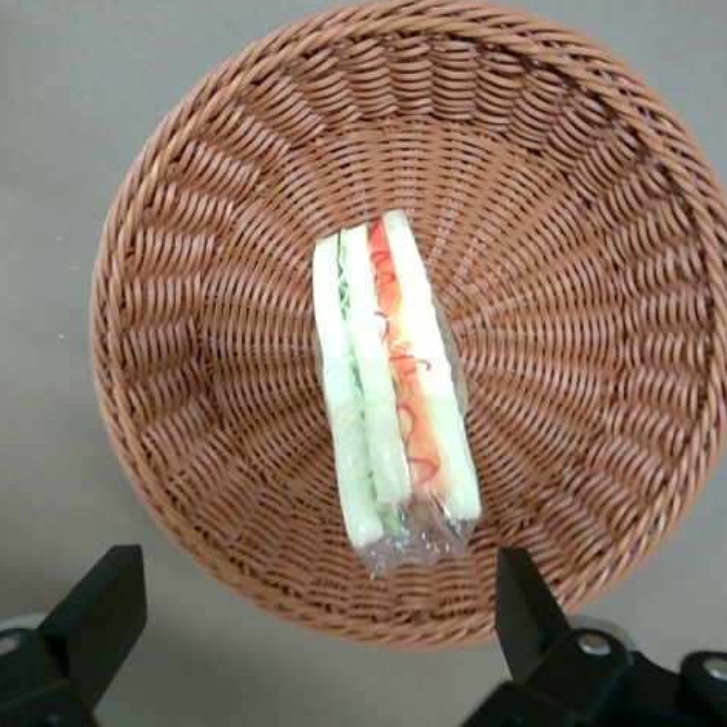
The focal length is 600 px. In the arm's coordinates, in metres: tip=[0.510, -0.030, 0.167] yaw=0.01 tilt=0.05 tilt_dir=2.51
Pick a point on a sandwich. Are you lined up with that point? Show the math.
Sandwich: at (395, 396)
Where the gripper would land: (339, 498)
Gap right in the image ≈ 0.019 m
Gap up in the image ≈ 0.033 m
Image right, in the arm's axes = (cos(yaw), sin(yaw)) = (cos(0.01), sin(0.01)) = (1.000, 0.010)
Image up, in the arm's axes = (-sin(yaw), cos(yaw)) = (-0.010, 1.000)
Move = gap right × image right + gap up × image up = 0.019 × (1.000, 0.010) + 0.033 × (-0.010, 1.000) = (0.019, 0.033) m
Target = tip + move = (0.510, -0.030) + (0.019, 0.033) = (0.529, 0.003) m
Distance to move = √(0.019² + 0.033²) = 0.038 m
Lined up (within 0.02 m)? 0.038 ≥ 0.02, so no
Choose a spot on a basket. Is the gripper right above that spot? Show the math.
Basket: at (566, 327)
Where the gripper would land: (339, 498)
Gap right in the image ≈ 0.105 m
Gap up in the image ≈ 0.052 m
Image right, in the arm's axes = (cos(yaw), sin(yaw)) = (cos(0.01), sin(0.01)) = (1.000, 0.010)
Image up, in the arm's axes = (-sin(yaw), cos(yaw)) = (-0.010, 1.000)
Move = gap right × image right + gap up × image up = 0.105 × (1.000, 0.010) + 0.052 × (-0.010, 1.000) = (0.104, 0.053) m
Target = tip + move = (0.510, -0.030) + (0.104, 0.053) = (0.614, 0.023) m
Distance to move = √(0.104² + 0.053²) = 0.117 m
Lined up (within 0.02 m)? 0.117 ≥ 0.02, so no
